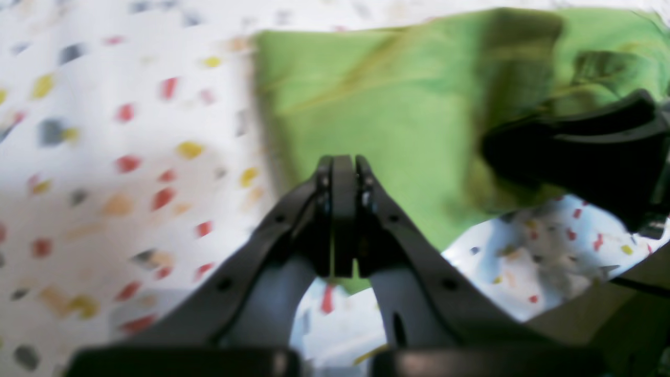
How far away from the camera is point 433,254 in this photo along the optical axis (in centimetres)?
7.5

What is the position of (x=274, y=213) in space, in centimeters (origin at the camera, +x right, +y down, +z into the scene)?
(-2.1, 0.7, 9.0)

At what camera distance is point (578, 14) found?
0.23 m

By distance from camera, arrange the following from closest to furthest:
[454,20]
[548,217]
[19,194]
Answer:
[19,194]
[454,20]
[548,217]

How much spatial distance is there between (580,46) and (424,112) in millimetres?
156

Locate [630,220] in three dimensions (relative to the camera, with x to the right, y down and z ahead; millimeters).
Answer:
(167, 17, 161)

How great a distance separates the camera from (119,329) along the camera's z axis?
14.3 cm

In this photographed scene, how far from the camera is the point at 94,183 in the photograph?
141 millimetres

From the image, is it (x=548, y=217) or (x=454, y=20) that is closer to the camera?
(x=454, y=20)

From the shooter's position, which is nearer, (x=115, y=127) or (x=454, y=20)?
(x=115, y=127)

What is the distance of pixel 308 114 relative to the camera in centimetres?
17.0

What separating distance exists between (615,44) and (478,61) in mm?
137

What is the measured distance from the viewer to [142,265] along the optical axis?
0.15 metres

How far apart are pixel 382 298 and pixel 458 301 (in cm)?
3.7

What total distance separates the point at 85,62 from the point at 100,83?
12 mm

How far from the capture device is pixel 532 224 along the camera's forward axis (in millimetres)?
230

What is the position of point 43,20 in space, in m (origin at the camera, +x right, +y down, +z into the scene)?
(-0.144, -0.083, 0.134)

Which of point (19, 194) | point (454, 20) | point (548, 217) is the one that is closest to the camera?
point (19, 194)

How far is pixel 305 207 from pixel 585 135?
17.9 centimetres

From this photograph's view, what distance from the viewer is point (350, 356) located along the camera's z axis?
17.8 centimetres

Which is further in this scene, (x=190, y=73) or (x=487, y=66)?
(x=487, y=66)

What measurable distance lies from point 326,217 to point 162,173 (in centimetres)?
10.5

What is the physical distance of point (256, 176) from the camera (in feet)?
0.54
